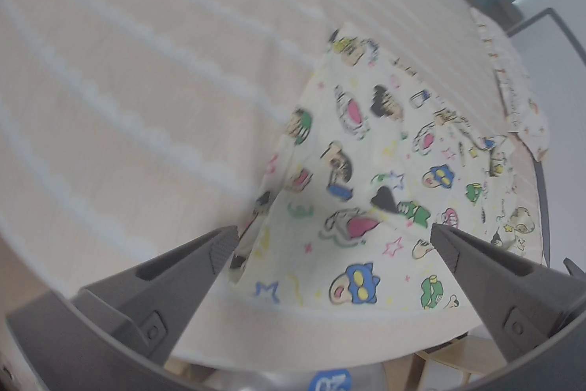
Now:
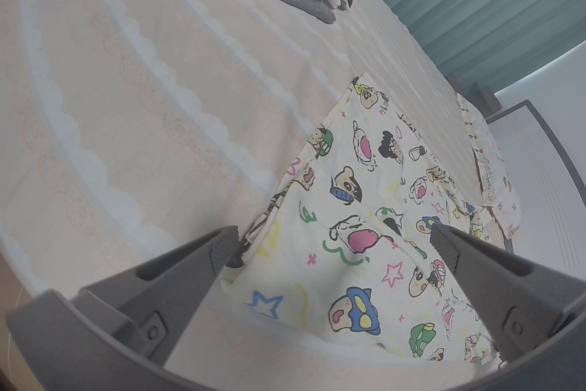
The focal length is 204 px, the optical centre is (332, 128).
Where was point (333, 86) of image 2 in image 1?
[307, 53]
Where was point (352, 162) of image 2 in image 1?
[339, 135]
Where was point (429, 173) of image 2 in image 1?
[437, 116]
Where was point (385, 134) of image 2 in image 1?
[377, 89]
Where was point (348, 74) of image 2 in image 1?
[324, 32]
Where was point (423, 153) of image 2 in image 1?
[427, 97]
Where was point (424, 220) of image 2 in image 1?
[432, 171]
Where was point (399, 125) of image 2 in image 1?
[395, 72]
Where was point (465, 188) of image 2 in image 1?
[485, 118]
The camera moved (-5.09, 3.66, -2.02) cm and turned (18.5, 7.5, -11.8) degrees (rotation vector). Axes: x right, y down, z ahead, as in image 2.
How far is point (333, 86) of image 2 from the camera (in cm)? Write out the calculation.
Same point in image 1: (307, 53)
Lens distortion: small
Corrected for the turn = (307, 53) rotated by (-18.5, -7.5, 11.8) degrees = (291, 115)
Shift in x = 291 - 333 = -42 px
Pixels from centre = 291 - 332 = -41 px
Depth = (focal length · move right - pixels from centre · move ahead) / shift = (204 · (-5.09) - (-41) · (-2.02)) / (-42) = (-1038.36 - 82.82) / (-42) = -1121.18 / (-42) = 26.7 cm
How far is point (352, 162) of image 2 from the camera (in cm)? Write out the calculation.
Same point in image 1: (339, 135)
Lens distortion: small
Corrected for the turn = (339, 135) rotated by (-18.5, -7.5, 11.8) degrees = (303, 202)
Shift in x = 303 - 352 = -49 px
Pixels from centre = 303 - 332 = -29 px
Depth = (focal length · move right - pixels from centre · move ahead) / shift = (204 · (-5.09) - (-29) · (-2.02)) / (-49) = (-1038.36 - 58.58) / (-49) = -1096.94 / (-49) = 22.4 cm
